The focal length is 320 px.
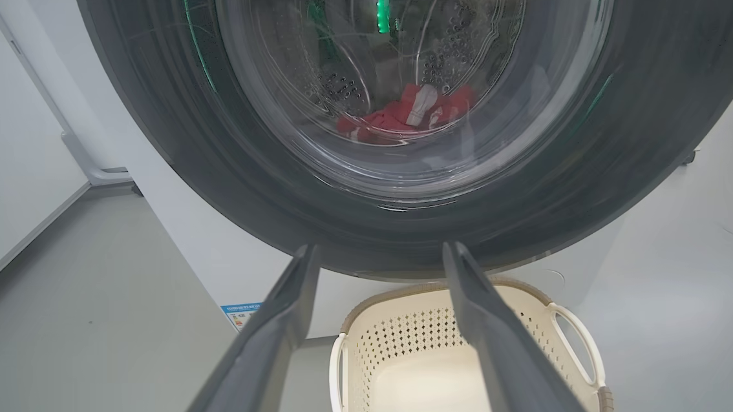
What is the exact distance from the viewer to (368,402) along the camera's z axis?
0.426m

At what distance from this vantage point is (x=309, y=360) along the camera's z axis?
489mm

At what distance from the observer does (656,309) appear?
0.499 m

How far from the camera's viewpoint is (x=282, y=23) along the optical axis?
29.3cm

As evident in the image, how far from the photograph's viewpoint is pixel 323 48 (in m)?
0.332

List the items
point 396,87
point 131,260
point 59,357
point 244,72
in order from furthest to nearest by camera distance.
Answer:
point 131,260 → point 59,357 → point 396,87 → point 244,72

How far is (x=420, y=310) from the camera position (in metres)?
0.438

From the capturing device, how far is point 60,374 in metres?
0.507

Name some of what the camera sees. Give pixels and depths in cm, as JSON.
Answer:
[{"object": "clothes", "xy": [408, 114], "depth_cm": 38.2}]

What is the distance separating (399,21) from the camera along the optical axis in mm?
322

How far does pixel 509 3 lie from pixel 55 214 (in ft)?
3.613

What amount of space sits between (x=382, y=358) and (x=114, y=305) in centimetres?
52.2

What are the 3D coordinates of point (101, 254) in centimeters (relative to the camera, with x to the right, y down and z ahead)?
(-60.5, 11.1, 73.2)

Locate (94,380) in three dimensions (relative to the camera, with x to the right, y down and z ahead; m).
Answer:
(-0.423, 0.272, 0.496)

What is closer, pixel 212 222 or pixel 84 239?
pixel 212 222

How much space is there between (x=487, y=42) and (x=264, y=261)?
13.88 inches

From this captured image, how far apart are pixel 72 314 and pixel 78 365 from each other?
0.132 metres

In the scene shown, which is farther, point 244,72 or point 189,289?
point 189,289
